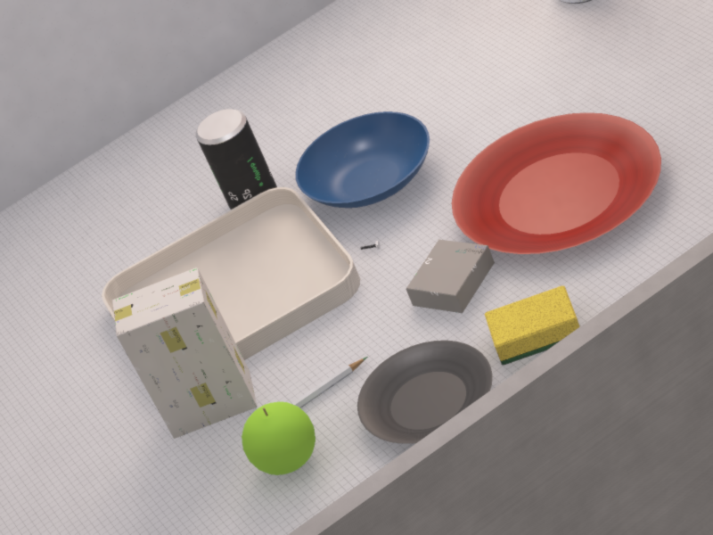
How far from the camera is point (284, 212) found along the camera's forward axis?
7.356ft

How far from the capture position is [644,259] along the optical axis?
1.973m

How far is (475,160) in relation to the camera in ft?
7.101

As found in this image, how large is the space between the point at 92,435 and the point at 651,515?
0.676 metres

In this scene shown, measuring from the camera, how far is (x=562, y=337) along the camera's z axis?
1.907 m

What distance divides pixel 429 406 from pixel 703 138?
0.478m

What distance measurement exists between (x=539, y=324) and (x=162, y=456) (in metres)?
0.438

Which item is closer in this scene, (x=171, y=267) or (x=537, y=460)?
(x=537, y=460)

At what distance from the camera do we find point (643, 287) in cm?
157.7

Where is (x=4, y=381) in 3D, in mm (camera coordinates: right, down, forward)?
(-422, 136, 2175)

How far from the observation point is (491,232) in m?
2.070

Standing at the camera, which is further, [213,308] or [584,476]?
[213,308]

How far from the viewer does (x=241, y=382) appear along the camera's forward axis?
1969 mm

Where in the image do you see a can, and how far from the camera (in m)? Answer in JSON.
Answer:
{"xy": [234, 156], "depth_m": 2.207}

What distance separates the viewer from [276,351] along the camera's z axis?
2.055 metres

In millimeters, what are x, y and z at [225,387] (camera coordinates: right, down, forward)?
(-142, 130, 1969)

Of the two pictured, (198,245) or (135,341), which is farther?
(198,245)

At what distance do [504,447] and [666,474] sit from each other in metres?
0.210

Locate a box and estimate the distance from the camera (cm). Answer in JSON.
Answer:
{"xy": [184, 353], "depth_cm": 193.1}
